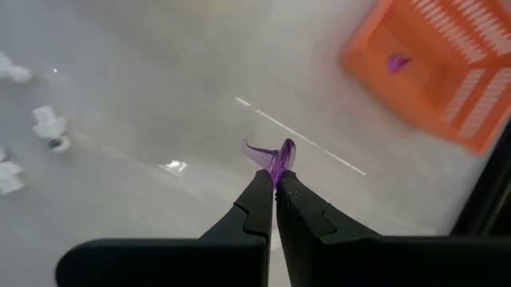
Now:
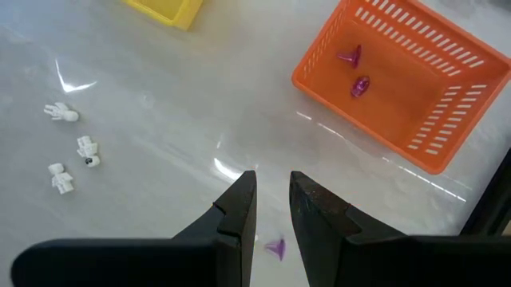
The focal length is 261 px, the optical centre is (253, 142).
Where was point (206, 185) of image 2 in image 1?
[225, 173]
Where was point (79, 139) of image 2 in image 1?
[37, 112]
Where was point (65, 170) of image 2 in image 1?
[8, 157]
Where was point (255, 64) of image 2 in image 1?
[288, 26]
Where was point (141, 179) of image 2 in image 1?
[136, 168]
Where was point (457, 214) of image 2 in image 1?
[462, 192]
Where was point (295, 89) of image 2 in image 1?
[329, 61]
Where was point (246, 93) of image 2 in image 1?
[276, 61]
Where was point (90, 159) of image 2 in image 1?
[58, 141]
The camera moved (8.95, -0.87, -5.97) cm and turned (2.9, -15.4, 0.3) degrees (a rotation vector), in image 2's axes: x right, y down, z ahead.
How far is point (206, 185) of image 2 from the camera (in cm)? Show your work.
In image 1: (225, 173)
Lens distortion: small
With the camera's turn undone = (225, 173) rotated by (-2.9, 15.4, -0.3) degrees = (296, 187)
Shift in x = 296 - 206 = 90 px
Pixels from centre = 296 - 253 = 43 px
Depth = (focal length * move right - pixels from centre * move ahead) / shift = (261 * 8.95 - 43 * (-5.97)) / 90 = (2335.95 - (-256.71)) / 90 = 2592.66 / 90 = 28.8 cm
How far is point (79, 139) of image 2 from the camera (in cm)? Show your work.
In image 1: (37, 112)
Lens distortion: small
With the camera's turn undone = (37, 112) rotated by (-2.9, 15.4, -0.3) degrees = (136, 130)
Shift in x = 136 - 79 = 57 px
Pixels from centre = 136 - 253 = -117 px
Depth = (focal length * move right - pixels from centre * move ahead) / shift = (261 * 8.95 - (-117) * (-5.97)) / 57 = (2335.95 - 698.49) / 57 = 1637.46 / 57 = 28.7 cm
